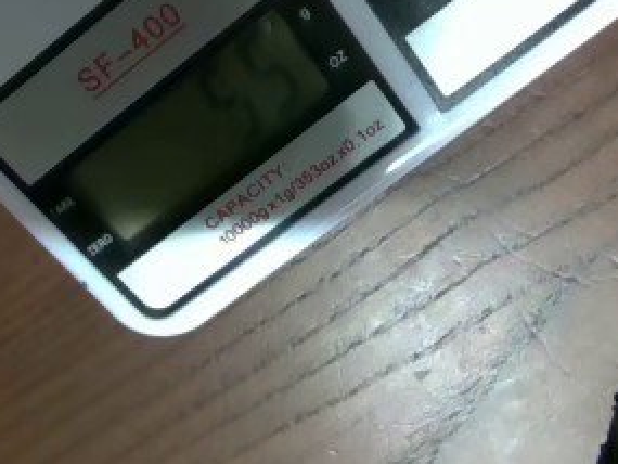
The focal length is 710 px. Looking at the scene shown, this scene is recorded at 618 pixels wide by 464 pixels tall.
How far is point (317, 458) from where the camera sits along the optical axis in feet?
0.59

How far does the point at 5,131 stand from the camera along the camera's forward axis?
129 mm

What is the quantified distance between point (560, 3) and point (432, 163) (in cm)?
4.3

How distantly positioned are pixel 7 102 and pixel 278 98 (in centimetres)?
5.1

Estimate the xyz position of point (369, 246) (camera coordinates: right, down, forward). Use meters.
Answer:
(0.014, 0.003, 0.164)

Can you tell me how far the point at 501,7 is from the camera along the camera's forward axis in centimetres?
13.4

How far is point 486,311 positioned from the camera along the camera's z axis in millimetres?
171

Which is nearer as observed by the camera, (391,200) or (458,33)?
(458,33)

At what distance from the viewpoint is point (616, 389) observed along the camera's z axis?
0.588 feet

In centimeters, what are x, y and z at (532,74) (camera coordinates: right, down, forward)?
(4.4, -3.1, 14.1)

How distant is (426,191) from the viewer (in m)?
0.16

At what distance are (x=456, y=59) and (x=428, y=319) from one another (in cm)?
6.4

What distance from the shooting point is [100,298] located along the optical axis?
0.14 metres

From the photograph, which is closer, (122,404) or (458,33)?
(458,33)

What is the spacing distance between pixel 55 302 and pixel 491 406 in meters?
0.11

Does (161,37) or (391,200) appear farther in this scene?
(391,200)

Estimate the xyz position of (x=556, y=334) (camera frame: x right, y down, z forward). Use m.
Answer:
(0.059, 0.025, 0.174)

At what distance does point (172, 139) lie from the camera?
0.442ft

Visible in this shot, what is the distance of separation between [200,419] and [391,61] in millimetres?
98

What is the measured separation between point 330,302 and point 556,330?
0.181ft

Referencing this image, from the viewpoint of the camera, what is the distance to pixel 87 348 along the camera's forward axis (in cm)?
16.6
